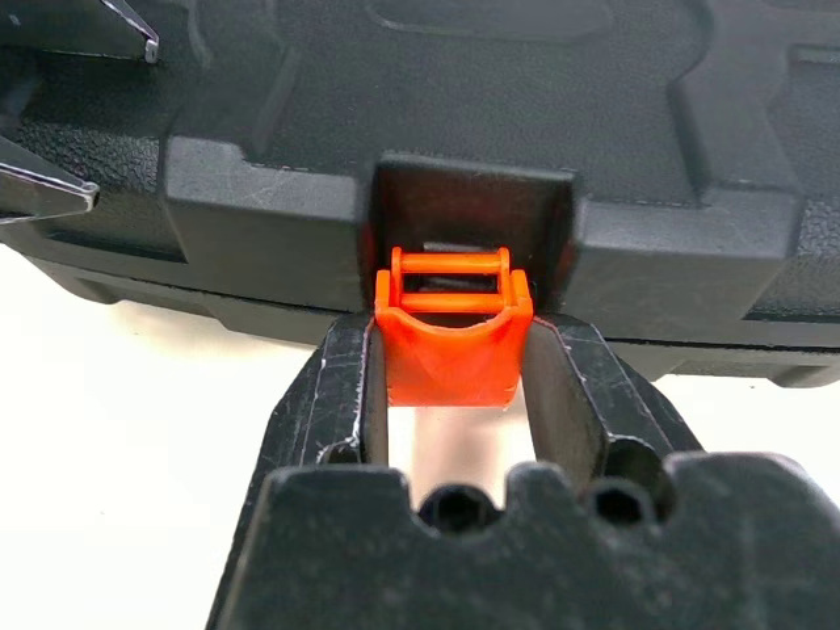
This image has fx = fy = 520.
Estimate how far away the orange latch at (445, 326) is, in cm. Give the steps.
Actual size ≈ 2.8 cm
Edge pixels: (378, 326), (527, 327)
Size in the image = √((527 - 378)² + (327 - 326)²) = 149 px
Depth = focal length × actual size / size in the image = 520 × 2.8 / 149 = 9.8 cm
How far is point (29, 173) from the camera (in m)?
0.081
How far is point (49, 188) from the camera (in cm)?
8.2
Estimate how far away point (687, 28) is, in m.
0.116
